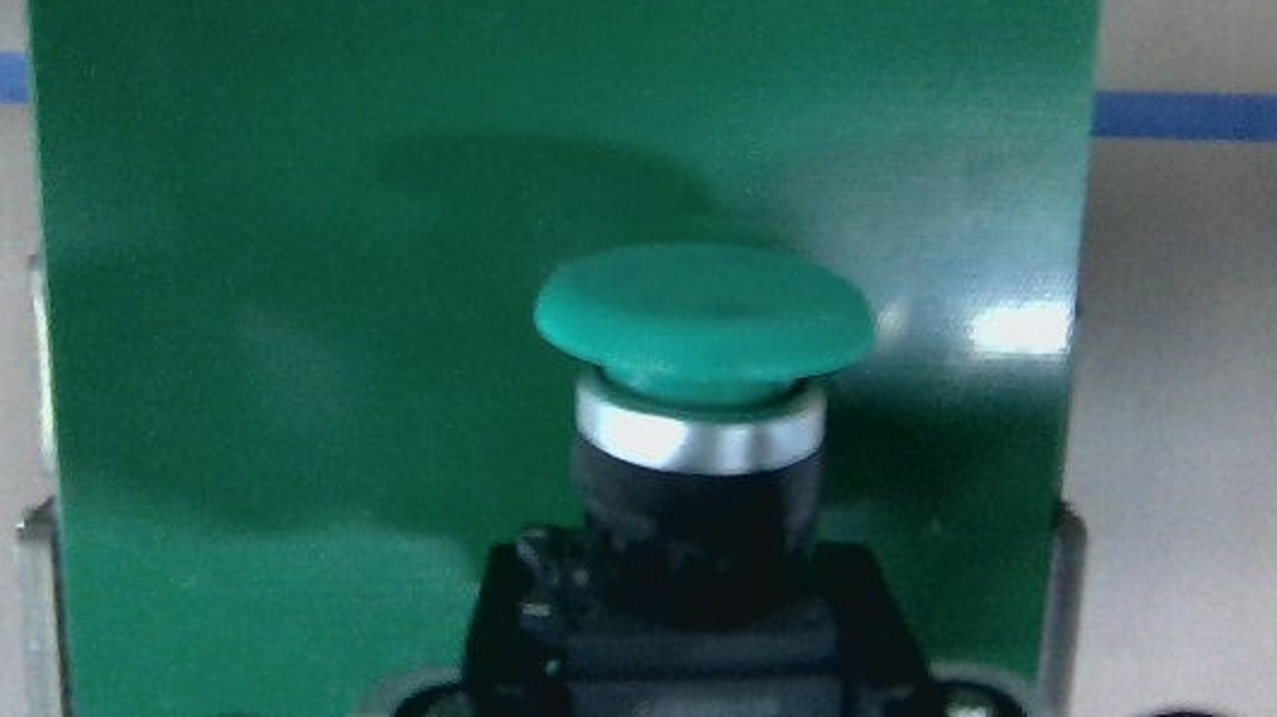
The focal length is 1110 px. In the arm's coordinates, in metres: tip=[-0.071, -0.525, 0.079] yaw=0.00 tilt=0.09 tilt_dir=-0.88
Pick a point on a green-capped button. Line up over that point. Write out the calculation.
Green-capped button: at (705, 328)
Where the gripper would land: (688, 601)
Error right in the picture ≈ 0.000 m
Error up in the picture ≈ 0.045 m
Picture right, in the arm's axes = (cos(yaw), sin(yaw)) = (cos(0.00), sin(0.00)) = (1.000, 0.000)
Picture up, in the arm's axes = (-sin(yaw), cos(yaw)) = (0.000, 1.000)
Move = error right × picture right + error up × picture up = 0.000 × (1.000, 0.000) + 0.045 × (0.000, 1.000) = (0.000, 0.045) m
New position = tip + move = (-0.071, -0.525) + (0.000, 0.045) = (-0.071, -0.480) m
Length of the move = √(0.000² + 0.045²) = 0.045 m
Lined up before the move (within 0.02 m)? 0.045 ≥ 0.02, so no
